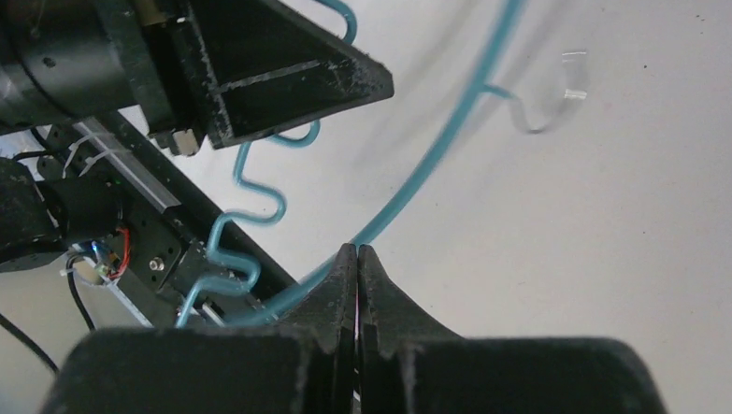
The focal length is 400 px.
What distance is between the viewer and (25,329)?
500 mm

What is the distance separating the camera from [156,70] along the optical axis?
137 mm

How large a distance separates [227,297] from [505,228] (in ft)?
0.853

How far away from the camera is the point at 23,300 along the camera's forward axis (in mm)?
492

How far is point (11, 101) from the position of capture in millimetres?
141

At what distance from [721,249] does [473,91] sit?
0.607 ft

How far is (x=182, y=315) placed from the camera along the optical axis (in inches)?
15.60

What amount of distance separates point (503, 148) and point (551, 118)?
0.036 meters

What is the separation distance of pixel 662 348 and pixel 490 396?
0.318m

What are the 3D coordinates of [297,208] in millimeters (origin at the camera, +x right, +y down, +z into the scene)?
(-58, 2, 345)

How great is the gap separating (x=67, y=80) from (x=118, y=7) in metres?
0.036

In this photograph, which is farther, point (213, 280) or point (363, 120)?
point (213, 280)

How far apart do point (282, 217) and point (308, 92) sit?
19.1 centimetres

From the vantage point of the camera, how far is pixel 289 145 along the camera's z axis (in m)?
0.336

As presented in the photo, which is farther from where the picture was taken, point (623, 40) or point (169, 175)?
point (169, 175)

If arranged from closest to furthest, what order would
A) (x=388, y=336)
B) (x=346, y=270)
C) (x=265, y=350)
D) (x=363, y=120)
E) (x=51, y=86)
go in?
(x=265, y=350), (x=388, y=336), (x=346, y=270), (x=51, y=86), (x=363, y=120)

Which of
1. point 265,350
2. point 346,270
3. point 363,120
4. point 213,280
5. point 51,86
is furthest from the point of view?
point 213,280

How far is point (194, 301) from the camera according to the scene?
1.299ft

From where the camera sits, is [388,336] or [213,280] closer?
[388,336]

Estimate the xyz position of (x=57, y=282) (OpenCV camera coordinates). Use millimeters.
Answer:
(-363, 89, 466)

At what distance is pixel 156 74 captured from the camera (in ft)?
0.450

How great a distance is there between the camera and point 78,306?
45.3 cm

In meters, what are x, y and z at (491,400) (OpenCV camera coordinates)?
(0.009, 0.015, 0.030)
